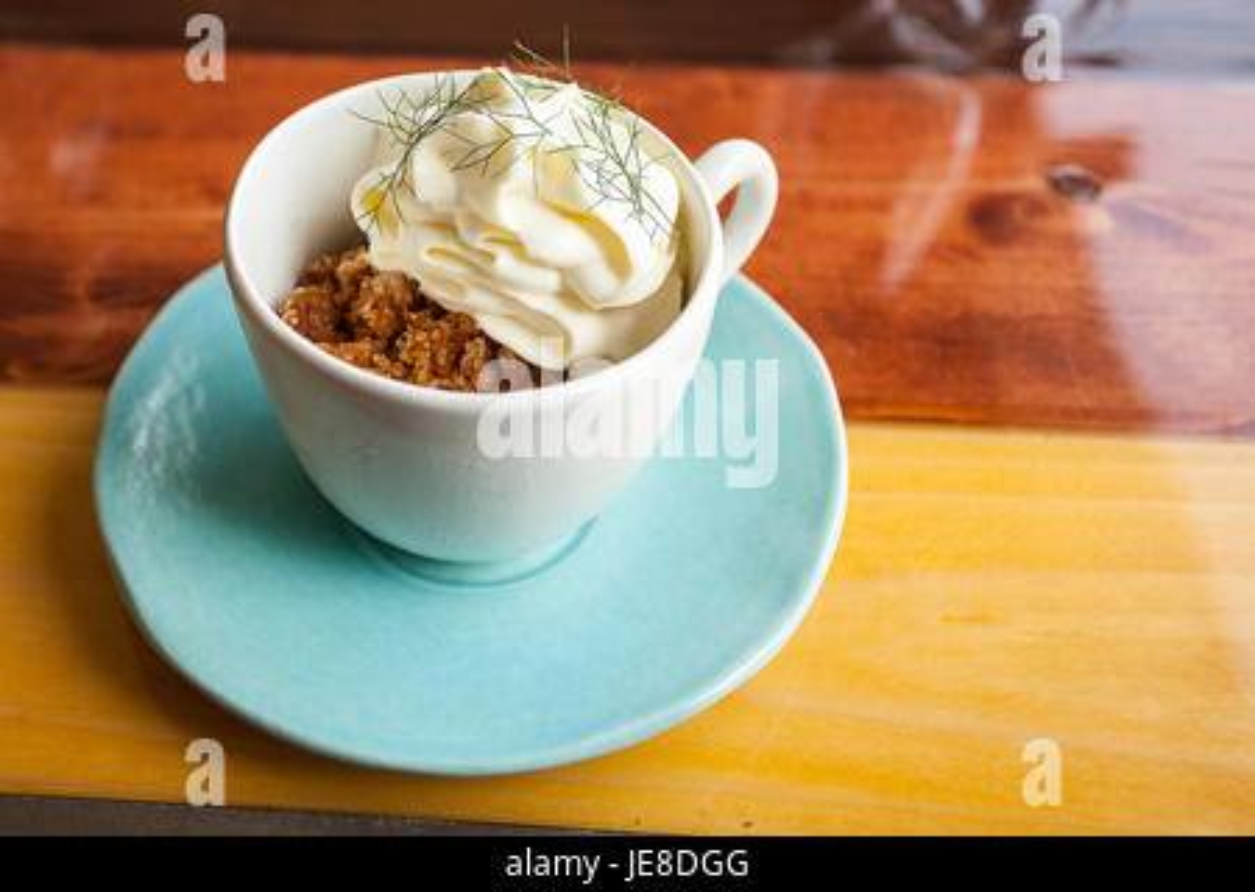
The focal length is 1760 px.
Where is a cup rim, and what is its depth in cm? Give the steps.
Position in the image: (436, 394)
Edge pixels: (224, 255), (709, 299)
Size in the image = √((709 - 224)² + (299 - 255)²) = 487 px
True size ≈ 8.8 cm
Depth = focal length · true size / size in the image = 1760 · 8.8 / 487 = 31.8 cm
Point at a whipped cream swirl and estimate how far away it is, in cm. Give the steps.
Position in the image: (534, 221)
Edge pixels: (380, 143), (681, 296)
Size in the image = √((681 - 380)² + (296 - 143)²) = 338 px
True size ≈ 6.5 cm
Depth = focal length · true size / size in the image = 1760 · 6.5 / 338 = 33.8 cm
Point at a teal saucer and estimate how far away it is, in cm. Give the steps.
Position in the image: (436, 620)
Edge pixels: (107, 542), (815, 586)
Size in the image = √((815 - 107)² + (586 - 542)²) = 709 px
True size ≈ 14.1 cm
Depth = focal length · true size / size in the image = 1760 · 14.1 / 709 = 35.0 cm
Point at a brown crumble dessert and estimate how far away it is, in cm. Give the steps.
Position in the image: (391, 327)
Edge pixels: (297, 285), (534, 383)
Size in the image = √((534 - 297)² + (383 - 285)²) = 256 px
True size ≈ 5.1 cm
Depth = focal length · true size / size in the image = 1760 · 5.1 / 256 = 35.1 cm
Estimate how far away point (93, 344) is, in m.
0.411
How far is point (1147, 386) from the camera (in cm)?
42.1
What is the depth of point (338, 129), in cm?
35.9
